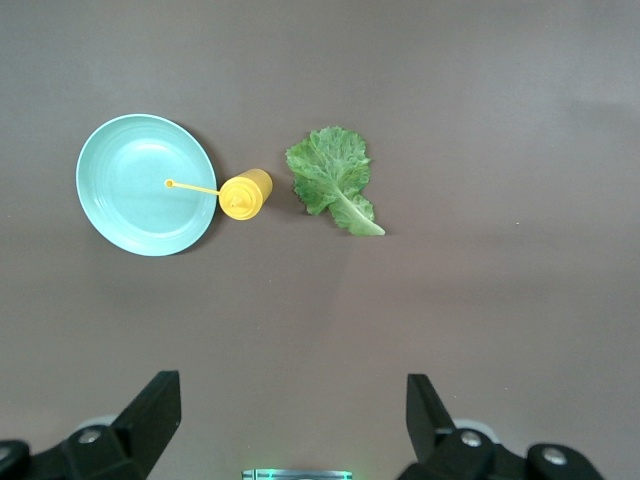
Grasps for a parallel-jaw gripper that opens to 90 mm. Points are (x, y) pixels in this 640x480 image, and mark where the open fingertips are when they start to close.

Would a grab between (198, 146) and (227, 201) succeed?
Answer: No

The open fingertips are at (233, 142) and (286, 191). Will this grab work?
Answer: No

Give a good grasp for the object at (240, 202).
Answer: [[227, 170], [260, 222]]

